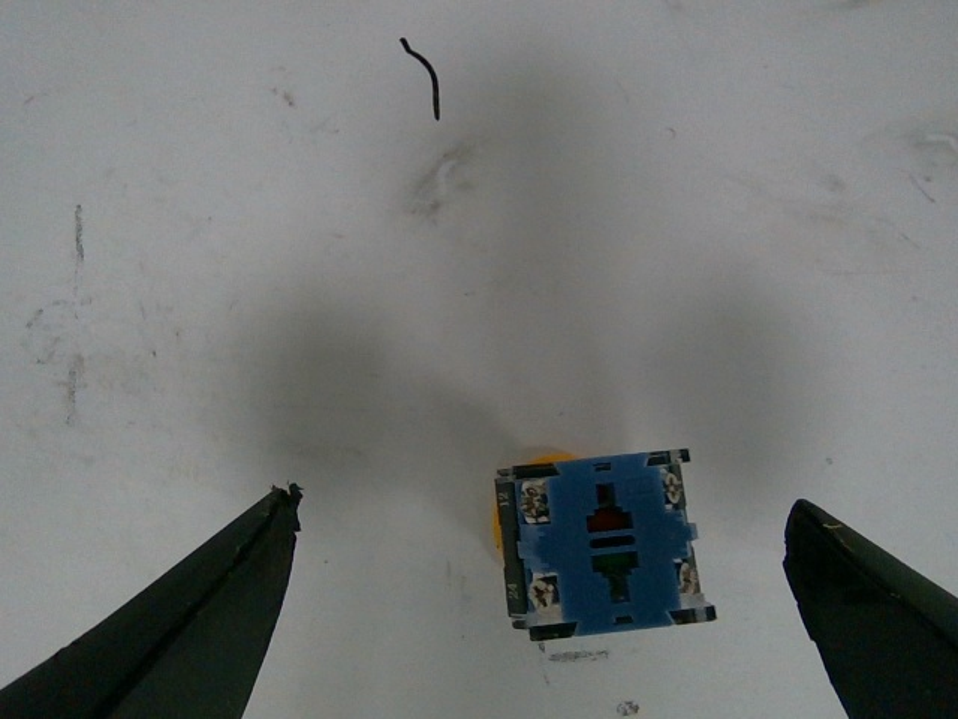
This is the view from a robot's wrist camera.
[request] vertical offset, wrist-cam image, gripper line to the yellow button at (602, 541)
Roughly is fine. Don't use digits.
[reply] Down eight millimetres
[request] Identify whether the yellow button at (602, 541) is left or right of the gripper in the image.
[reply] Right
